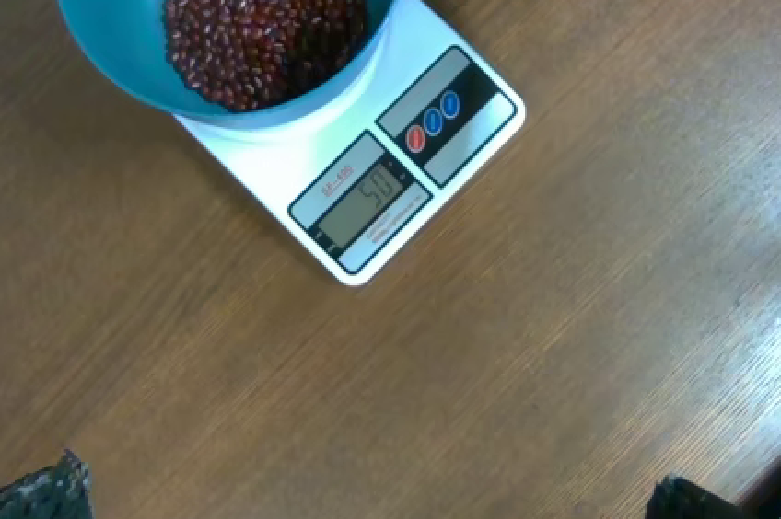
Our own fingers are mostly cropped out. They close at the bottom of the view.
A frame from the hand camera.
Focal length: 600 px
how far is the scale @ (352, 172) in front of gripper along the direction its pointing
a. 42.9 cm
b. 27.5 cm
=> b.
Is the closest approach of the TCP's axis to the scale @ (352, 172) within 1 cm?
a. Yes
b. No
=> b.
